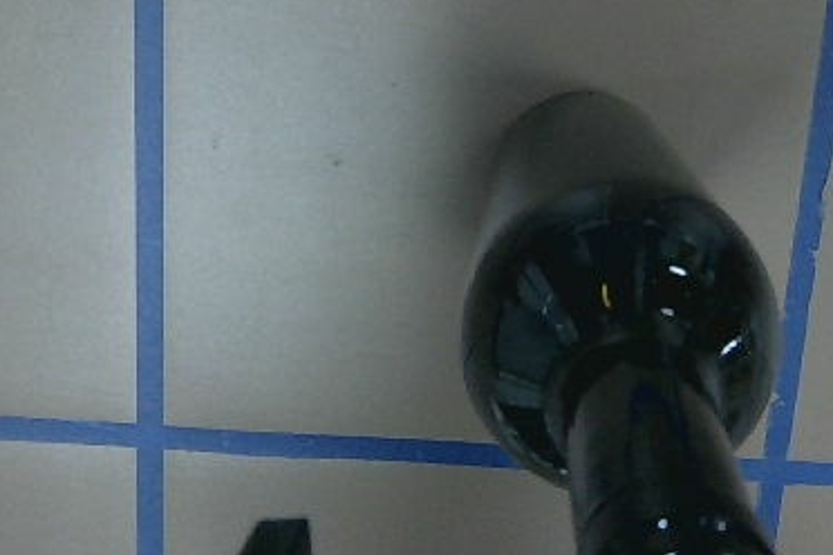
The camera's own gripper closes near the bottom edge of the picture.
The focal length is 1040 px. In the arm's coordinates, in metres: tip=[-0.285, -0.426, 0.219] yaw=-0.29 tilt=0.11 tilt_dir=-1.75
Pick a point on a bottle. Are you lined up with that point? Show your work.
Bottle: pixel (621, 325)
Going straight down, the gripper lands at: (621, 538)
Error right in the picture ~ 0.005 m
Error up in the picture ~ 0.016 m
Picture right, in the arm's axes = (cos(yaw), sin(yaw)) = (cos(-0.29), sin(-0.29)) = (0.958, -0.286)
Picture up, in the arm's axes = (-sin(yaw), cos(yaw)) = (0.286, 0.958)
Move = error right * picture right + error up * picture up = 0.005 * (0.958, -0.286) + 0.016 * (0.286, 0.958) = (0.009, 0.014) m
Goal = tip + move = (-0.285, -0.426) + (0.009, 0.014) = (-0.276, -0.412) m
Distance to move = sqrt(0.009**2 + 0.014**2) = 0.017 m
Lined up (within 0.02 m)? 0.017 < 0.02, so yes
